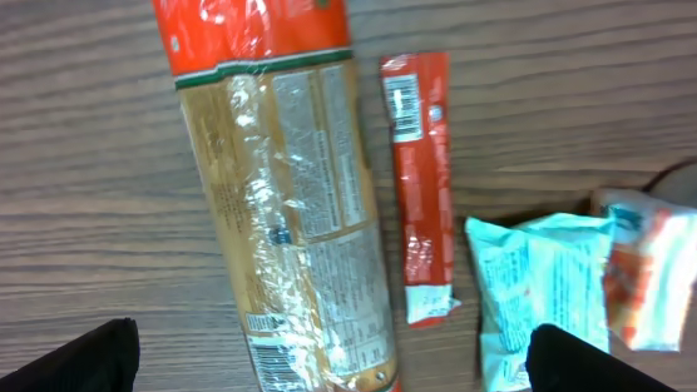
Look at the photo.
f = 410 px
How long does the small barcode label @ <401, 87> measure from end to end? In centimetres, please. 3.2 cm
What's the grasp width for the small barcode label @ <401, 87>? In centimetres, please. 1.6 cm
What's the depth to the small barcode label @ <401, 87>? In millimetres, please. 202 mm
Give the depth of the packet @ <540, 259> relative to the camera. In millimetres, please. 213 mm
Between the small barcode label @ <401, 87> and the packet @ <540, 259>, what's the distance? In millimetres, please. 116 mm
